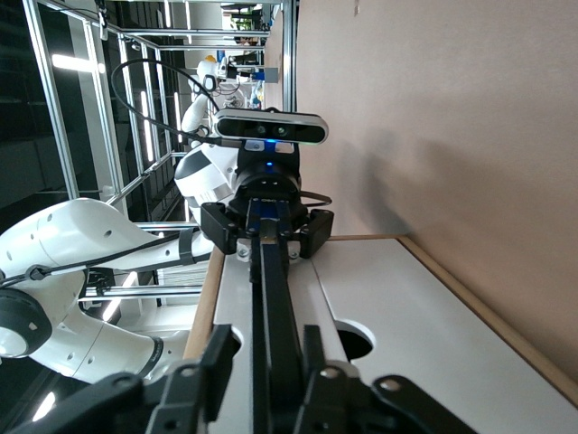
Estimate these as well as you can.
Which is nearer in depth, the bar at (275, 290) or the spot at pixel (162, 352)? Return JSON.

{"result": "bar at (275, 290)"}

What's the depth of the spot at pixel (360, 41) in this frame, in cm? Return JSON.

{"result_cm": 52.2}

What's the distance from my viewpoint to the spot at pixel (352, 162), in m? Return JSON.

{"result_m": 0.580}

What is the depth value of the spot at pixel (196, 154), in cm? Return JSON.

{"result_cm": 48.9}

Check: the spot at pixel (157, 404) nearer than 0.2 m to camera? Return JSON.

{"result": true}

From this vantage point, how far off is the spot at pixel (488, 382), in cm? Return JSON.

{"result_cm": 18.9}

